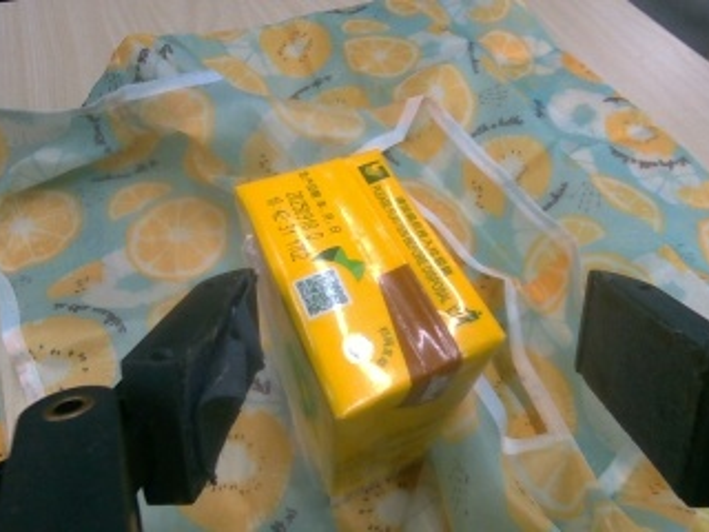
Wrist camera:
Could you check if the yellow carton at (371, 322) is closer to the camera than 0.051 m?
No
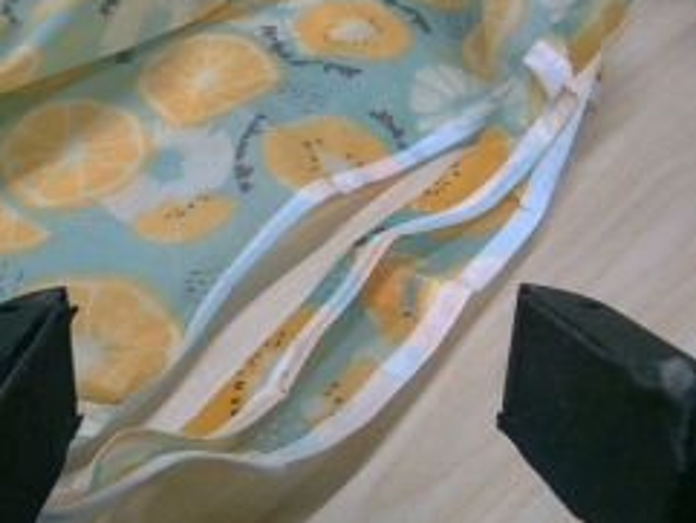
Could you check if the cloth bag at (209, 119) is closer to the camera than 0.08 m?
No
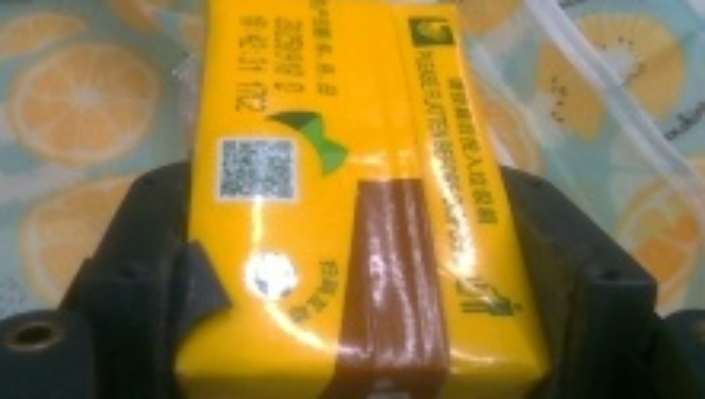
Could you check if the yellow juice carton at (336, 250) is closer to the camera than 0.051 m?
No
